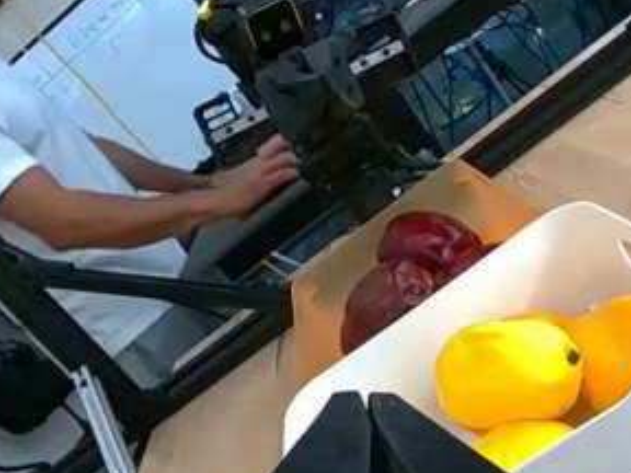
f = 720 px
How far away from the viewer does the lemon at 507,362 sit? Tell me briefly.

It's 30.0 centimeters away.

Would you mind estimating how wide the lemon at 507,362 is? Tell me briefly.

roughly 4.2 centimeters

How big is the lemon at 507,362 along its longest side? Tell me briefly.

About 6.2 centimeters, I think.

